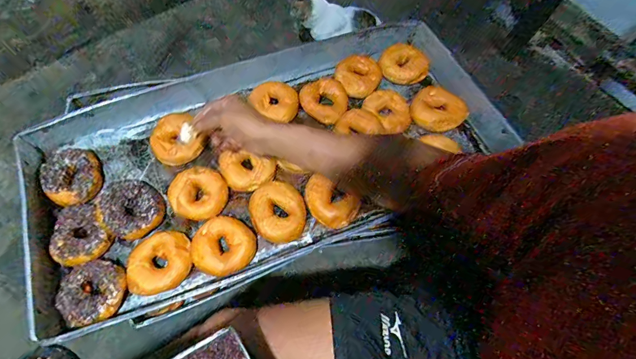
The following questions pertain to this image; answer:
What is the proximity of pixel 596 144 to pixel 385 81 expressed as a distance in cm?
42.4

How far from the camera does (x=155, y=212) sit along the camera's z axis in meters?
0.568

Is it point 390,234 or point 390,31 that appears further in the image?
point 390,31

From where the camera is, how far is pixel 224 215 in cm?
58.0

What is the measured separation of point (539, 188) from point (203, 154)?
520 millimetres

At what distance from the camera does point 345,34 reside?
0.715 meters

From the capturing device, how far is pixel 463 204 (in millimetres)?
535

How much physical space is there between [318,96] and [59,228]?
19.87 inches

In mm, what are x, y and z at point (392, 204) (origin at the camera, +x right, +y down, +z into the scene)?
(122, 40, 583)

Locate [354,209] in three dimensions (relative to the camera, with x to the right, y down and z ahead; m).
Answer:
(0.062, 0.051, 0.598)

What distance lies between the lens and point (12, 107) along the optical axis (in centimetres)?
100.7

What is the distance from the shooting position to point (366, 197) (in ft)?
1.947

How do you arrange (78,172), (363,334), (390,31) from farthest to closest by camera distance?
(390,31) → (78,172) → (363,334)

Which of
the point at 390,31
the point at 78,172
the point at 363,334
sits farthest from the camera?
the point at 390,31

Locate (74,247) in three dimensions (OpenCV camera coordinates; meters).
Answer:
(-0.389, 0.108, 0.537)

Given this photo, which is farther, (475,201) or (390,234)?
(390,234)

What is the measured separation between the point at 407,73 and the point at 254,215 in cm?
43.2

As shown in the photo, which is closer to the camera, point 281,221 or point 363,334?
point 363,334

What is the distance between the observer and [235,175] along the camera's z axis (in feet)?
1.967

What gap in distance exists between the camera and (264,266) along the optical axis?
57.2 centimetres

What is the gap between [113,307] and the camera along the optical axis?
0.503m

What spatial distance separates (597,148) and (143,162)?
0.673 meters

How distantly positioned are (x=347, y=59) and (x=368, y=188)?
11.68 inches
